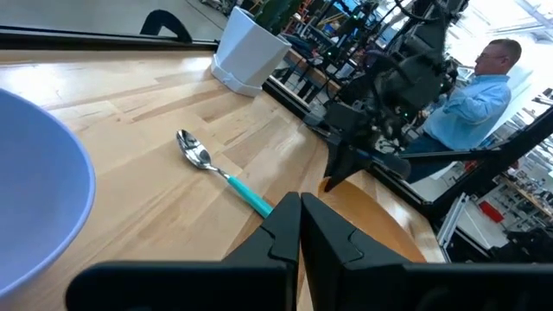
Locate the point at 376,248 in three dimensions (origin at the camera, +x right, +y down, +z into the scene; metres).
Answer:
(0.022, 0.021, 0.064)

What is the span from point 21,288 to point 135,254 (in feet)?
0.38

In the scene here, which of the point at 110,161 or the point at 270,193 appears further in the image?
the point at 270,193

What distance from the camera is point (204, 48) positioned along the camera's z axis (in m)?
0.70

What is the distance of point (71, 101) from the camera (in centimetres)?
30.4

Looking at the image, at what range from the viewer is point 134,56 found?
1.515 ft

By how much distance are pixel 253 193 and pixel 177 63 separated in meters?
0.34

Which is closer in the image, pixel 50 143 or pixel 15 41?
pixel 50 143

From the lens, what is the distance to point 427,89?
0.40 metres

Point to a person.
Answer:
(479,86)

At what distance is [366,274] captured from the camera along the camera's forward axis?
0.155ft

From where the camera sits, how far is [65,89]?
1.023ft

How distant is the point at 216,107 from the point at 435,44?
363 mm

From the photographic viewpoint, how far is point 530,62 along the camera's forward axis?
3882mm

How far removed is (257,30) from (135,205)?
439mm

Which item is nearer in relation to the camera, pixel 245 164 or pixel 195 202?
pixel 195 202

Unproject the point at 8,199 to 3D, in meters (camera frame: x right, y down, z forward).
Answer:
(-0.174, 0.027, 0.178)

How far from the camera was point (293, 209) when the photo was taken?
0.284 feet
